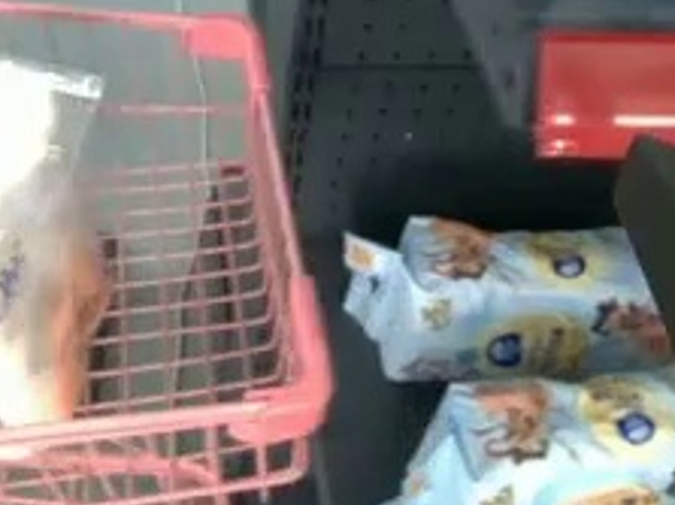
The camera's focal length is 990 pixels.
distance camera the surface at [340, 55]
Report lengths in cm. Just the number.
68.5

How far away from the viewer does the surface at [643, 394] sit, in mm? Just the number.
630

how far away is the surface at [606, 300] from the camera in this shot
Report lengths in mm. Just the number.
692

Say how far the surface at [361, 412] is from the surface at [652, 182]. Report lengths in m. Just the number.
0.606

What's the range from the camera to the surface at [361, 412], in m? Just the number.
0.719

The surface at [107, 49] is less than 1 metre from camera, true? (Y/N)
N

